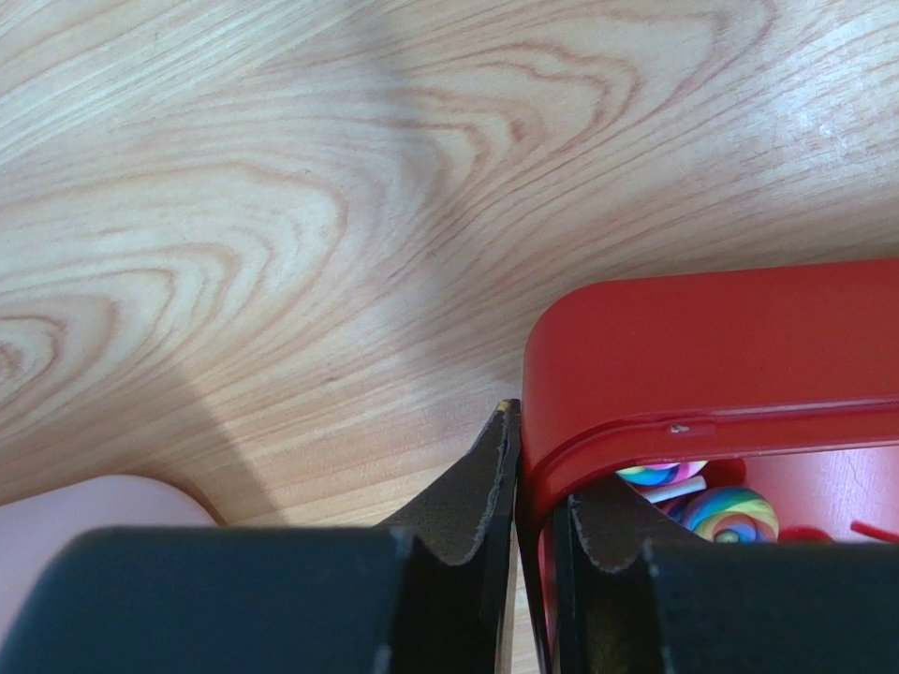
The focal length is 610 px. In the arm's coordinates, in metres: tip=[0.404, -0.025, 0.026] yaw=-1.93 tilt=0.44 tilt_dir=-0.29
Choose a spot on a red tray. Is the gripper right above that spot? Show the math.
Red tray: at (832, 337)
Spot straight below the gripper: (538, 388)
Offset right in the picture: about 0.054 m
Offset up in the picture: about 0.035 m
Picture right, in the arm's axes = (cos(yaw), sin(yaw)) = (cos(-1.93), sin(-1.93)) = (-0.352, -0.936)
Picture up, in the arm's axes = (-sin(yaw), cos(yaw)) = (0.936, -0.352)
Move = offset right * picture right + offset up * picture up = 0.054 * (-0.352, -0.936) + 0.035 * (0.936, -0.352) = (0.014, -0.063) m
New position = tip + move = (0.404, -0.025) + (0.014, -0.063) = (0.418, -0.088) m
Distance to move = sqrt(0.014^2 + (-0.063)^2) = 0.065 m
Lined up (within 0.02 m)? 0.065 >= 0.02, so no
